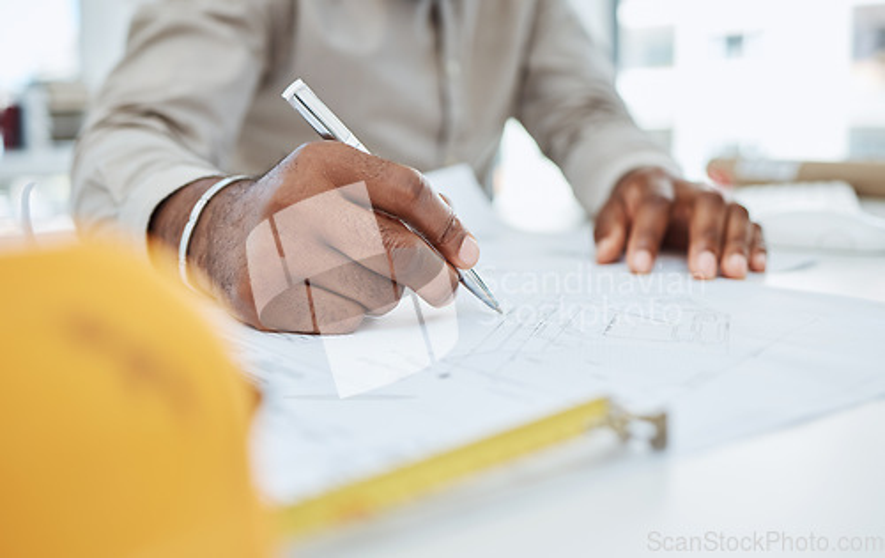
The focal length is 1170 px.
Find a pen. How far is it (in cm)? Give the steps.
Location: (349, 139)
Endpoints: (291, 85), (501, 312)
Size in the image = sqrt((501 - 291)^2 + (312 - 85)^2) = 309 px
Real size ≈ 13.0 cm
Distance from the camera = focal length * real size / size in the image = 1170 * 13.0 / 309 = 49.2 cm
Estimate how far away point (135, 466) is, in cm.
27.0
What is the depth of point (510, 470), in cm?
34.9
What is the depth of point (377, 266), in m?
0.47
